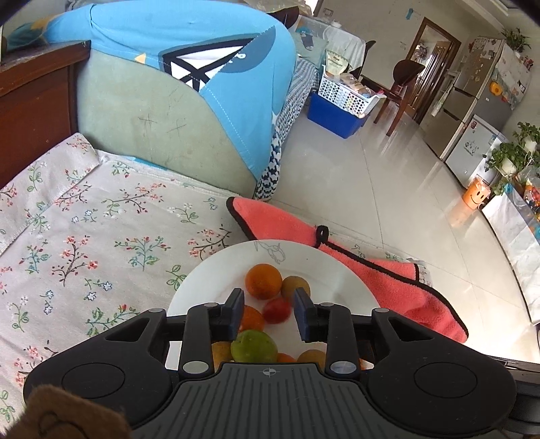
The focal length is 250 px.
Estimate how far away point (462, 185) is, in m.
2.058
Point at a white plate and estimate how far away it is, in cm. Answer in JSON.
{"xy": [216, 276], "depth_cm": 21.6}
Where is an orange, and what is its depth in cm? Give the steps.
Location: (263, 281)
Edges: (257, 264), (269, 299)
Span in the image = sqrt((269 - 257)^2 + (299 - 264)^2) = 37 px
True span: about 3.1 cm
Distance from the camera = focal length * true span / span in the image = 250 * 3.1 / 37 = 20.9 cm
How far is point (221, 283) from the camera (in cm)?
21.5
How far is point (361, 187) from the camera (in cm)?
115.3
